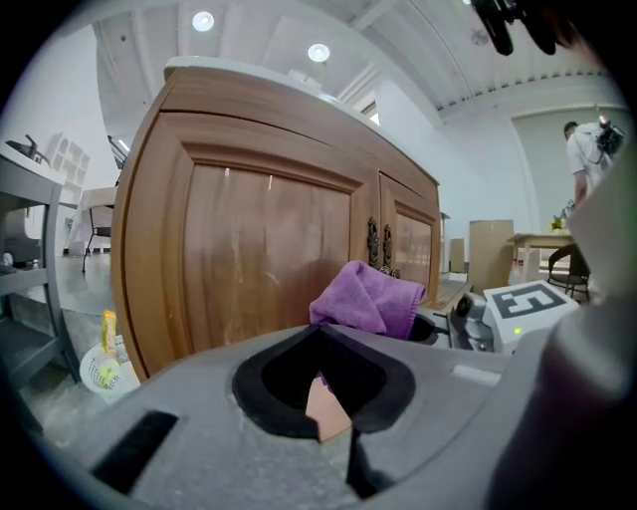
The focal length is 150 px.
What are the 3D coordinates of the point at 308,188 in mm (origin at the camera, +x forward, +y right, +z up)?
(153, -12, 68)

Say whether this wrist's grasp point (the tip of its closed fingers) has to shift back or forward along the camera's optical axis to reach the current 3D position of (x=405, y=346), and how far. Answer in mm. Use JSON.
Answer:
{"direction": "back", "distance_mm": 49}

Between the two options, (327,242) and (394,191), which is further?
(394,191)

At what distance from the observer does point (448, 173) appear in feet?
5.545

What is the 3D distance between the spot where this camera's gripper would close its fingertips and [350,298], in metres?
0.025

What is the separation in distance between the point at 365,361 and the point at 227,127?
20.1 cm

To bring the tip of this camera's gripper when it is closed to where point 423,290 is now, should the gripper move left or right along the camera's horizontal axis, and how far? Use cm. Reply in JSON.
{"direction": "right", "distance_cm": 8.4}

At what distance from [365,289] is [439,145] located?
3018 millimetres

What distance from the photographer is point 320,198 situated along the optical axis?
0.528 feet

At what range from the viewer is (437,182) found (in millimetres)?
333

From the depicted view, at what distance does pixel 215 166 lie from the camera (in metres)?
0.107

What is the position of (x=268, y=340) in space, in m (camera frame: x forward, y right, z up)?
(0.081, -0.031, -0.053)

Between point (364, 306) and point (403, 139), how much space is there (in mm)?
3426

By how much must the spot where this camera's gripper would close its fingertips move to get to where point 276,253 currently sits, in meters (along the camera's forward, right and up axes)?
(0.029, -0.048, 0.052)

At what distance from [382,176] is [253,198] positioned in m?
0.189

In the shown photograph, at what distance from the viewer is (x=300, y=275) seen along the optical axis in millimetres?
151

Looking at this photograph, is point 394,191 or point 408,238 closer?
point 394,191

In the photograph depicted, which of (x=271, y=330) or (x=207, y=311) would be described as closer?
(x=207, y=311)

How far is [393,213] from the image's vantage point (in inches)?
8.81

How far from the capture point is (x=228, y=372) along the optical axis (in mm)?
48

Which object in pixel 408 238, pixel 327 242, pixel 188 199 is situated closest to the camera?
pixel 188 199

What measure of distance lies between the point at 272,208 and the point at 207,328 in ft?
0.406

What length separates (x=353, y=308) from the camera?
0.363ft

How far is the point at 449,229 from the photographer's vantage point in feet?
5.772

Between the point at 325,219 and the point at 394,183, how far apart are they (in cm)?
15.3

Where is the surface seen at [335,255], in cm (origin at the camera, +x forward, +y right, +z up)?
(17.3, 2.0, -0.4)

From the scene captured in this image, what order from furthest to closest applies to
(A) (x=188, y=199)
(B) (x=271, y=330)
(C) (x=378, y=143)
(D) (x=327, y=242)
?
(C) (x=378, y=143) > (D) (x=327, y=242) > (B) (x=271, y=330) > (A) (x=188, y=199)
